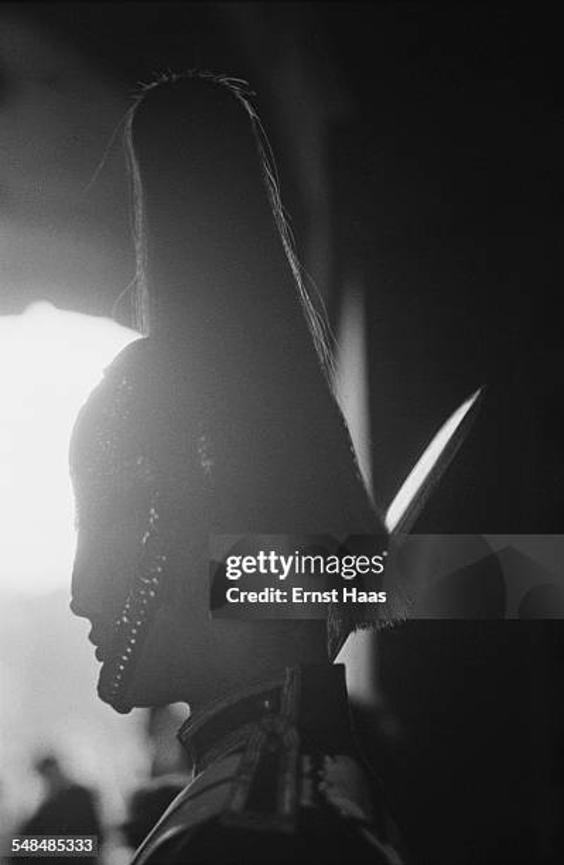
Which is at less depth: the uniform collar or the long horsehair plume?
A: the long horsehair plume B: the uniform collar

B: the uniform collar

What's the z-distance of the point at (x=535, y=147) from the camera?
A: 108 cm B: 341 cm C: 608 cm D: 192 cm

A: 108 cm

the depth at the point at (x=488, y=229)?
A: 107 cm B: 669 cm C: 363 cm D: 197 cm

A: 107 cm

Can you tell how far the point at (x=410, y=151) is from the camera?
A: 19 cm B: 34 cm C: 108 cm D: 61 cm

C: 108 cm

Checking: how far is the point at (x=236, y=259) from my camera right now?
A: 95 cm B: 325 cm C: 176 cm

A: 95 cm

